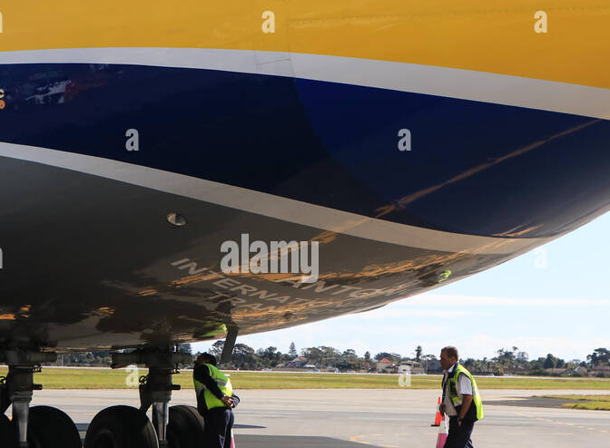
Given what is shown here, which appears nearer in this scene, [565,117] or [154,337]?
[565,117]

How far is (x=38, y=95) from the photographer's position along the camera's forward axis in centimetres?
637

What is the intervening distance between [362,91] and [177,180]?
1.24 m

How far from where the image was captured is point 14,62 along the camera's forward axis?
253 inches

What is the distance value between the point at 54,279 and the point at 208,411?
4362mm

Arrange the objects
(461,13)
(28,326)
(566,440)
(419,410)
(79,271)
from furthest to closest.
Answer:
1. (419,410)
2. (566,440)
3. (28,326)
4. (79,271)
5. (461,13)

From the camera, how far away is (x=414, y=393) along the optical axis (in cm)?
6042

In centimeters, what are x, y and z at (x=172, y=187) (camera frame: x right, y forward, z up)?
(-79, 632, 22)

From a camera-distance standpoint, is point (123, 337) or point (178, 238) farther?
point (123, 337)

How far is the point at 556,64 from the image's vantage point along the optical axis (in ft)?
18.7

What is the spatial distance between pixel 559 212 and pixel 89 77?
2.96m

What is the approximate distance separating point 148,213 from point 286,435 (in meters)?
17.3

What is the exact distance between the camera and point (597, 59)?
5.65 metres

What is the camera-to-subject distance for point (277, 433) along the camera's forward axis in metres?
23.9

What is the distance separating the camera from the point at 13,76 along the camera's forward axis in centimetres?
642

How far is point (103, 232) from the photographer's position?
21.9 ft

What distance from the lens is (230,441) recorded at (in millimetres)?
12493

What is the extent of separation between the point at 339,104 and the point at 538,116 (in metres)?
1.08

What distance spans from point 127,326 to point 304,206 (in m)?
3.03

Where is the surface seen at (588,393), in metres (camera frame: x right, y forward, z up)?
(18.60, 69.41, -11.11)

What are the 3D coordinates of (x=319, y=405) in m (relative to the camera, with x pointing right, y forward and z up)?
(0.55, 38.56, -6.69)

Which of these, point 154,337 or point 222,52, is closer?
point 222,52

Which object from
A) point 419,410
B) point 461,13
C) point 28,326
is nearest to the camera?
point 461,13
